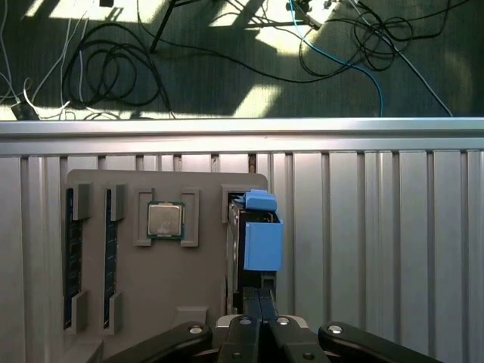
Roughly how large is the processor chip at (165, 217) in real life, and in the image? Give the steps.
Actual size ≈ 3.6 cm
Endpoints: (165, 202), (165, 238)
Apparent size = 238 - 202 = 36 px
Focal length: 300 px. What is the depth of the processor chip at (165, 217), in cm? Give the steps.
Distance = focal length * actual size / apparent size = 300 * 3.6 / 36 = 30.0 cm
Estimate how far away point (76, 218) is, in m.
0.283
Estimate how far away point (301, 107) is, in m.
1.170
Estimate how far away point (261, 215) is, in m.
0.166
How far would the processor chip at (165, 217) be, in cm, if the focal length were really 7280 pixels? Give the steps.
Distance = focal length * actual size / apparent size = 7280 * 3.6 / 36 = 728.0 cm
